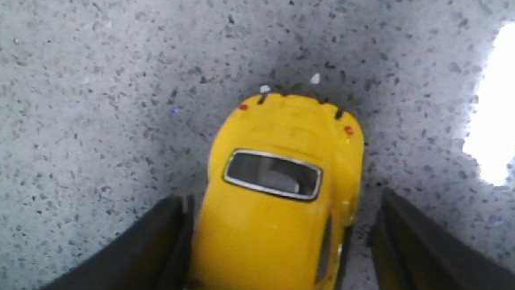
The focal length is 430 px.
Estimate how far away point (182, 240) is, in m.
0.106
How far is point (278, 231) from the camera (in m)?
0.105
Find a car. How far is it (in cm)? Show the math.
Position in the image: (281, 199)
Opposite edges: (199, 218), (342, 245)
Size in the image = √((342 − 199)² + (245 − 218)²) = 146 px
Actual size ≈ 3.9 cm
Distance from the camera = focal length × actual size ÷ size in the image = 430 × 3.9 ÷ 146 = 11.5 cm
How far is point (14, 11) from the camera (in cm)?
17.3
